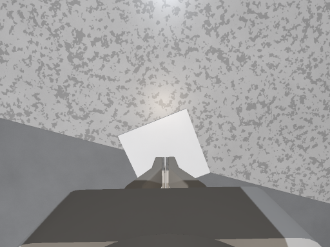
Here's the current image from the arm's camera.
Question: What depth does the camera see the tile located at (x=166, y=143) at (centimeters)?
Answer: 18.1 centimeters

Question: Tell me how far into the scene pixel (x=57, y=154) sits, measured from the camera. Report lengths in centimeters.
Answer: 18.5 centimeters

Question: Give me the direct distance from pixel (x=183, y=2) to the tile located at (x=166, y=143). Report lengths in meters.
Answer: 0.145 meters

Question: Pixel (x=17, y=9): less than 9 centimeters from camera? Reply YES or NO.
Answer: NO

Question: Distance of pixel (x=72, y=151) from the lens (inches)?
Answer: 7.3 inches

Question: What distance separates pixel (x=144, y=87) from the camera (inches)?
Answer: 6.8 inches

